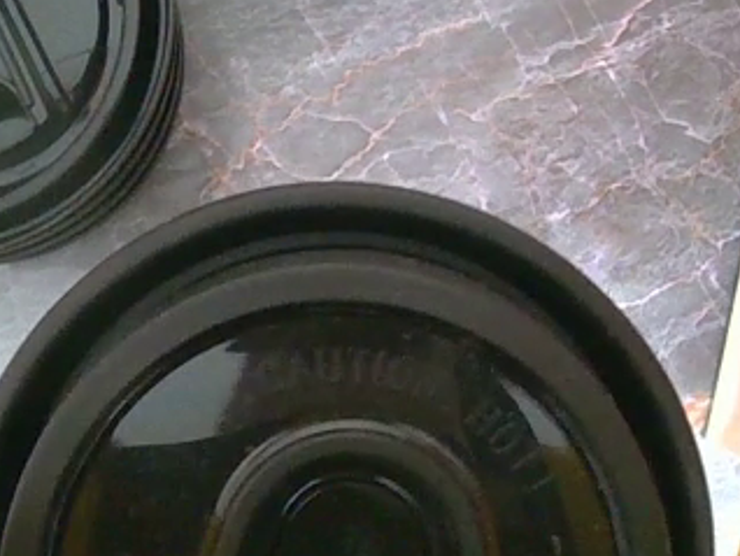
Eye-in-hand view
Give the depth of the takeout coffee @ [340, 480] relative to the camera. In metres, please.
about 0.09 m
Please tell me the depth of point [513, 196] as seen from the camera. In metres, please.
about 0.22 m
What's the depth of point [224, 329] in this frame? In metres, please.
about 0.09 m
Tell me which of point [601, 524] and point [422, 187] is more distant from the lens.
point [422, 187]
